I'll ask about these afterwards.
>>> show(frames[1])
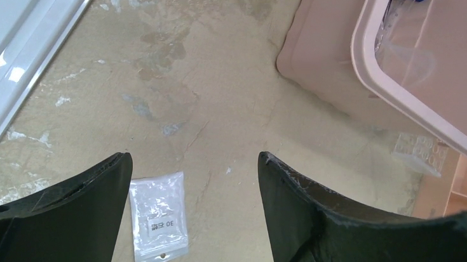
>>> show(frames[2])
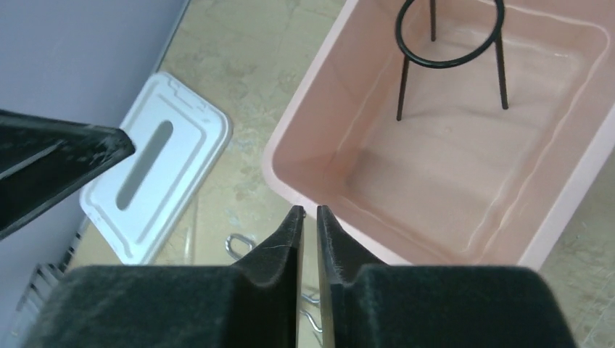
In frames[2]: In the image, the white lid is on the left.
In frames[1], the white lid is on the left.
